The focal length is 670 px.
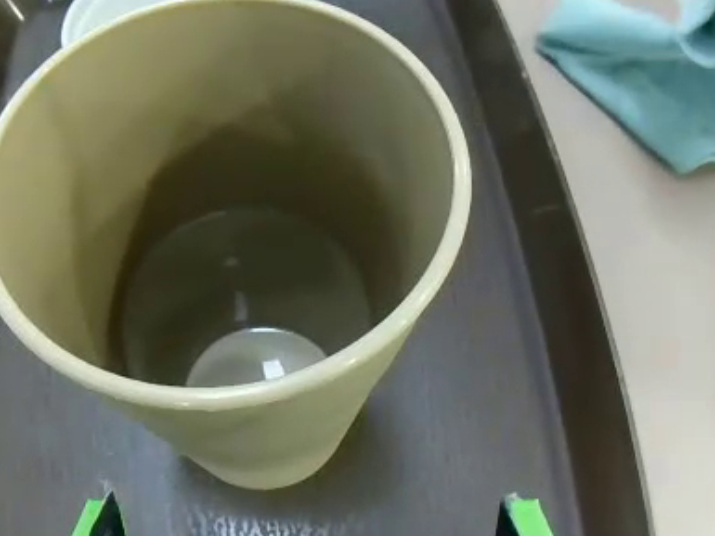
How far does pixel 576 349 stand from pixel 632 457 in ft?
0.165

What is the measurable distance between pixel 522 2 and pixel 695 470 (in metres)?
0.279

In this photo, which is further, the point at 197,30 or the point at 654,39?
the point at 654,39

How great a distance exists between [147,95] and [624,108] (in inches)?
10.82

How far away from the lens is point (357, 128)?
0.490 ft

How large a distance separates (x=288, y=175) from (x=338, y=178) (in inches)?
0.65

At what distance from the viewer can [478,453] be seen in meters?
0.251

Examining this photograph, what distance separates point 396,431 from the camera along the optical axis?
0.253 meters

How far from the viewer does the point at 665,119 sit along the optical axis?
33.1 centimetres

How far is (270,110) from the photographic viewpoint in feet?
0.514

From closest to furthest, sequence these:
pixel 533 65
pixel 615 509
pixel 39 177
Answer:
pixel 39 177 < pixel 615 509 < pixel 533 65

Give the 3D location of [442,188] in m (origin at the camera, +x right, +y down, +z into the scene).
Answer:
(0.016, -0.015, 0.124)

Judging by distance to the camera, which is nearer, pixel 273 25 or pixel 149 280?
pixel 273 25

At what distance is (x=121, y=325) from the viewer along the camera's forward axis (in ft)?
0.591

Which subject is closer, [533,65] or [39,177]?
[39,177]

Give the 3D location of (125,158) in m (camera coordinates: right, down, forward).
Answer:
(-0.055, -0.027, 0.152)

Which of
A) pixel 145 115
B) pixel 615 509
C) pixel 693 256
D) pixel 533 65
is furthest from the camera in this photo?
pixel 533 65

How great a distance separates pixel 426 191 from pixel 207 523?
6.37 inches

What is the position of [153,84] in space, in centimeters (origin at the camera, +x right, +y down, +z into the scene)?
(-4.5, -4.2, 14.2)

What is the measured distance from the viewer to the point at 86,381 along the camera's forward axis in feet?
0.299

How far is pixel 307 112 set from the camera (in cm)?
15.4

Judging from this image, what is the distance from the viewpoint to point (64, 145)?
0.132m

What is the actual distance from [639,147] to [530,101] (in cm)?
7.8
